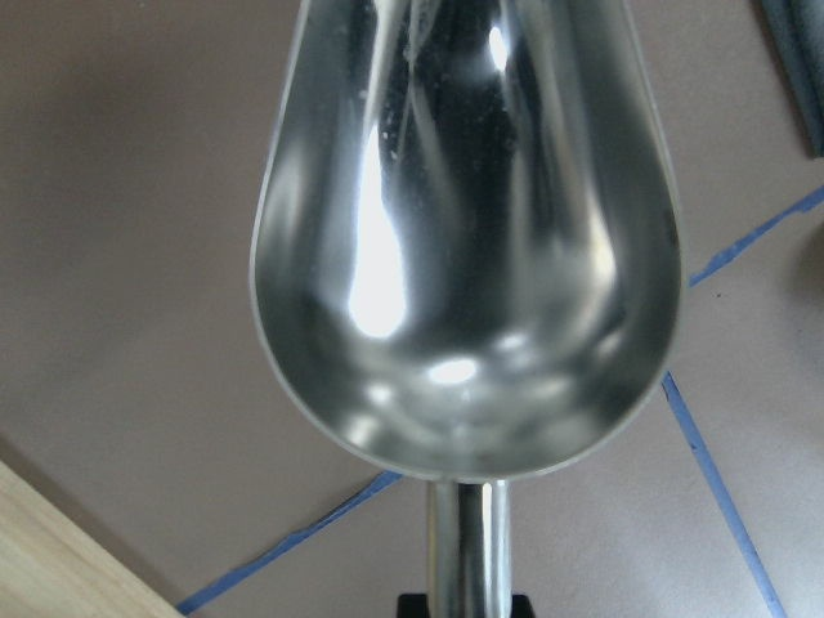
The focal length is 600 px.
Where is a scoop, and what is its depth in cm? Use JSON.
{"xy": [468, 283], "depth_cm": 14.8}
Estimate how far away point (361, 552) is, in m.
0.379
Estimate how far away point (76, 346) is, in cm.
31.4
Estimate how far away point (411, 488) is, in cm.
37.5
